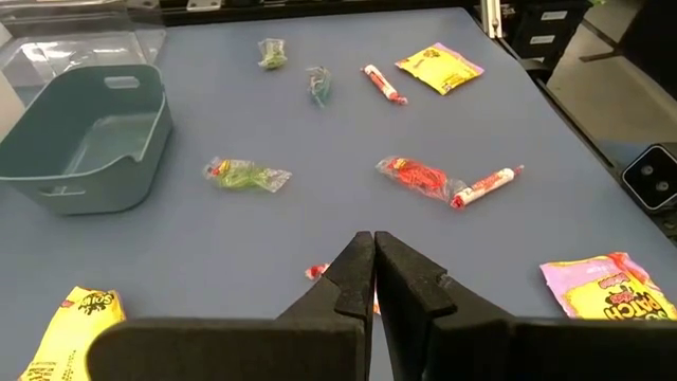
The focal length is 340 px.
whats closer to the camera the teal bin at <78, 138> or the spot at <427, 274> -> The spot at <427, 274> sits closer.
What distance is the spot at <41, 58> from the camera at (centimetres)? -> Looks like 44.4 centimetres.
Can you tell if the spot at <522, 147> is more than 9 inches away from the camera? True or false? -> True
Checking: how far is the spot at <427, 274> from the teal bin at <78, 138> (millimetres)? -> Roughly 400 millimetres.
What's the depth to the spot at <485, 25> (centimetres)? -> It's 51.6 centimetres away.
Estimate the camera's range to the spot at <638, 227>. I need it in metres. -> Its depth is about 0.289 metres.
